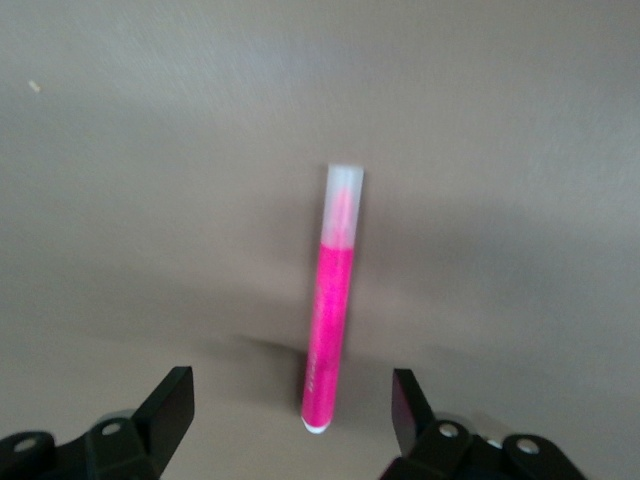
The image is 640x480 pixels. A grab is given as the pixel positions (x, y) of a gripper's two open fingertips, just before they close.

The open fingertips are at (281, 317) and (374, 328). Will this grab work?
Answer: Yes

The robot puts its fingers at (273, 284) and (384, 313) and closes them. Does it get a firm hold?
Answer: Yes

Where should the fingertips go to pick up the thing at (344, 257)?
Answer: [[291, 301], [368, 310]]

